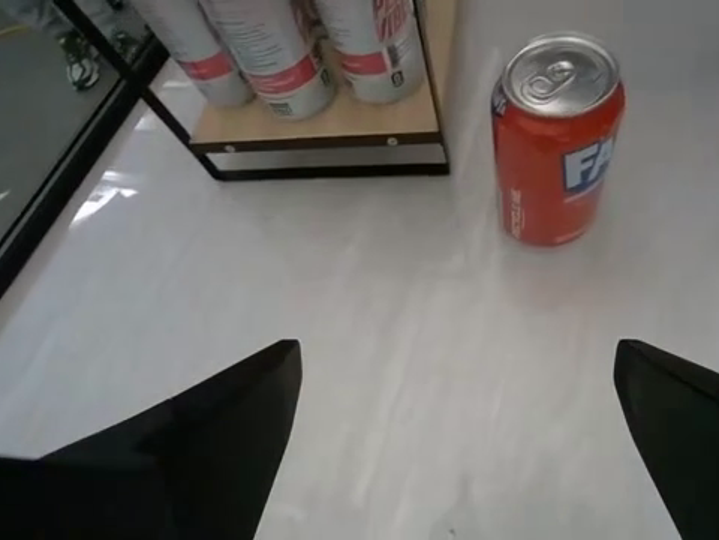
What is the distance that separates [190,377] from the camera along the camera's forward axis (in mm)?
347

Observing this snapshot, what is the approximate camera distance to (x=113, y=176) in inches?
18.23

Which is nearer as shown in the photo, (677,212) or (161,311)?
(677,212)

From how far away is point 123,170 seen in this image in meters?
0.462

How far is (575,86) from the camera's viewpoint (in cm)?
21.0

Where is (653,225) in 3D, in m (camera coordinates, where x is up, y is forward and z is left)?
(0.029, 0.297, -0.192)

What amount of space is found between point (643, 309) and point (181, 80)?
0.464 m

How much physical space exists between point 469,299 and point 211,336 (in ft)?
0.603

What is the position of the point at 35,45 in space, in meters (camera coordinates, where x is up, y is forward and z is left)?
(1.045, 2.418, 1.503)

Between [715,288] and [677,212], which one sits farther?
[677,212]

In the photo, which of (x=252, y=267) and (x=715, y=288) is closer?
(x=715, y=288)

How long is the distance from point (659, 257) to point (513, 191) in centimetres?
11.2

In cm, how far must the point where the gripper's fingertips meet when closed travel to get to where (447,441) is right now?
19.0

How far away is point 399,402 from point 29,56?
9.206ft

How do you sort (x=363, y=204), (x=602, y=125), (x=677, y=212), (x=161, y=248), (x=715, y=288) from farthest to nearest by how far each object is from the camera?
(x=161, y=248)
(x=363, y=204)
(x=677, y=212)
(x=715, y=288)
(x=602, y=125)

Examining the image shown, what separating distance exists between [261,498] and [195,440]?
0.094 feet

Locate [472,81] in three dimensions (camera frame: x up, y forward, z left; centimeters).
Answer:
(15.5, 39.2, -9.4)

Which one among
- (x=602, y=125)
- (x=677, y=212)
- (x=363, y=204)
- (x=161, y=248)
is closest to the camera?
(x=602, y=125)

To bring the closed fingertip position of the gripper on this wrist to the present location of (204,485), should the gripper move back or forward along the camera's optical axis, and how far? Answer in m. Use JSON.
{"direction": "back", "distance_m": 0.038}

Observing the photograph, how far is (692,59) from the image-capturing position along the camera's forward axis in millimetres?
343

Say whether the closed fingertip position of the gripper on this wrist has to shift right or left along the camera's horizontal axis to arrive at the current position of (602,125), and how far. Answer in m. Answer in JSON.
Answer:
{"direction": "right", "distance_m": 0.090}

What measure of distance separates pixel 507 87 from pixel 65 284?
37.8 centimetres

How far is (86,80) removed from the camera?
212.1 cm

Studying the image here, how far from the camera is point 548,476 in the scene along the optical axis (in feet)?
0.834

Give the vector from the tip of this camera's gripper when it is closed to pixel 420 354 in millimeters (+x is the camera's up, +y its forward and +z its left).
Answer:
(-34, 198, -18)

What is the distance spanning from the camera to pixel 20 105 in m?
2.220

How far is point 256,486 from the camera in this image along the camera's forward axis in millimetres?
86
